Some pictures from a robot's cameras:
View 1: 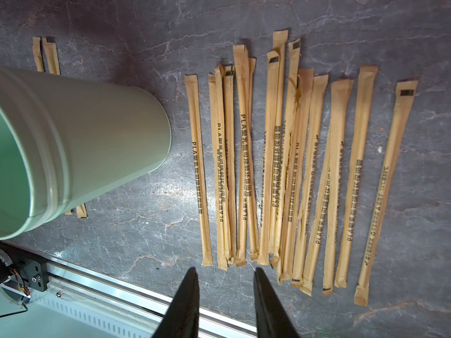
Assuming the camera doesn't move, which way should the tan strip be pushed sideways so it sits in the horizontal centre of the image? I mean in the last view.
Left
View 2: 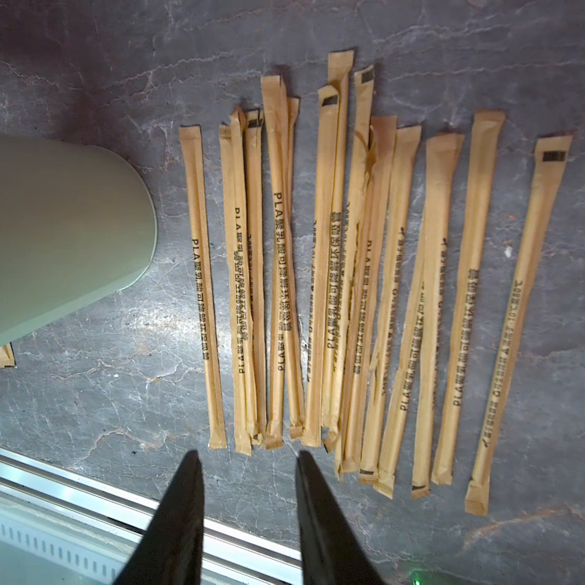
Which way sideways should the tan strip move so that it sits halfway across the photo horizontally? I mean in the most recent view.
Left
